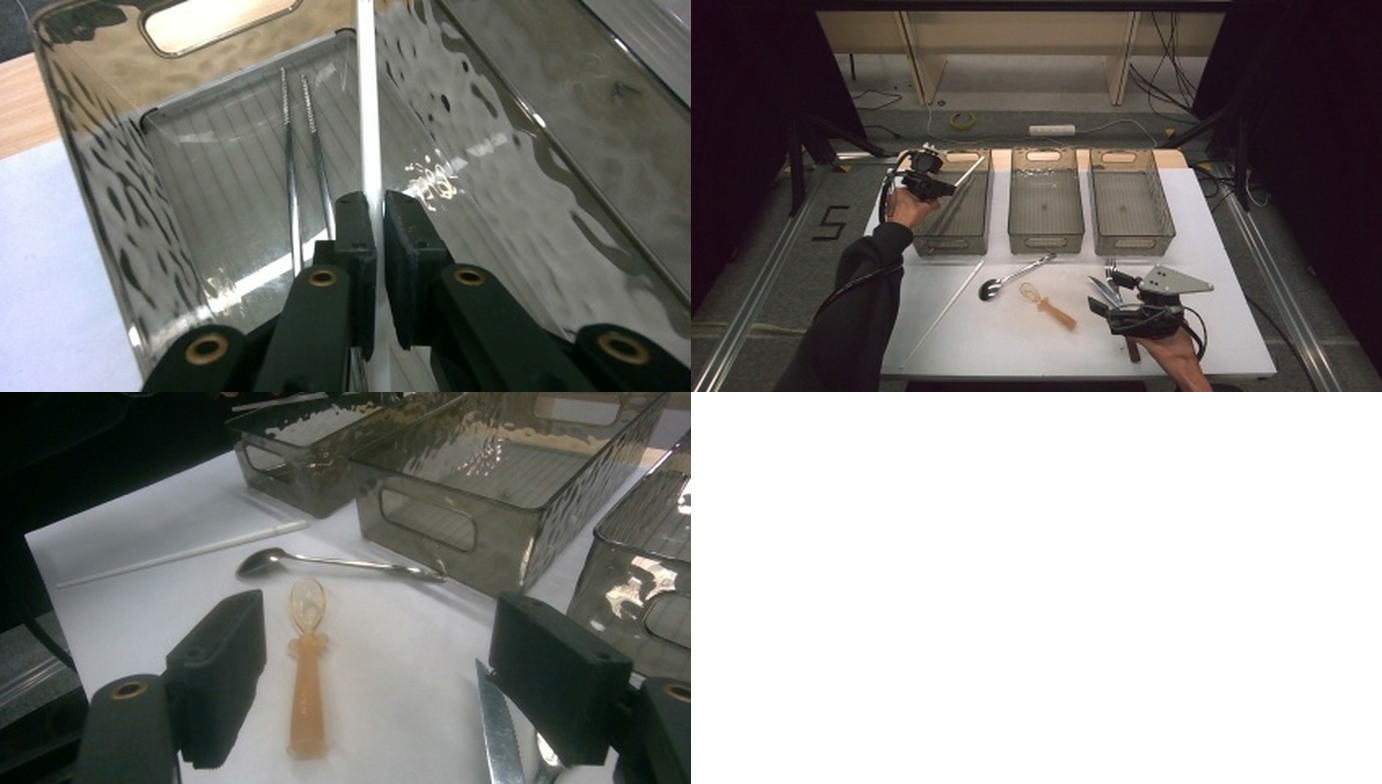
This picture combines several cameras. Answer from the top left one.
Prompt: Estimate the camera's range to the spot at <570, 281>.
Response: 152 mm.

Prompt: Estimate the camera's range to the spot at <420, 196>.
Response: 198 mm.

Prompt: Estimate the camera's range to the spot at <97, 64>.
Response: 171 mm.

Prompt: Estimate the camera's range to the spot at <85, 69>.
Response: 165 mm.

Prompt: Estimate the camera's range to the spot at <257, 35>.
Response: 207 mm.

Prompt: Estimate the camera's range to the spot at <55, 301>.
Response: 178 mm.

